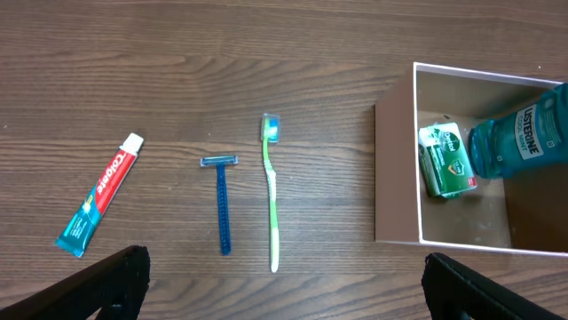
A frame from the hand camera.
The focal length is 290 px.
- remaining stroke from fingertips to the blue razor: 23 centimetres
- remaining stroke from fingertips to the green toothbrush: 28 centimetres
- remaining stroke from fingertips to the blue mouthwash bottle: 23 centimetres
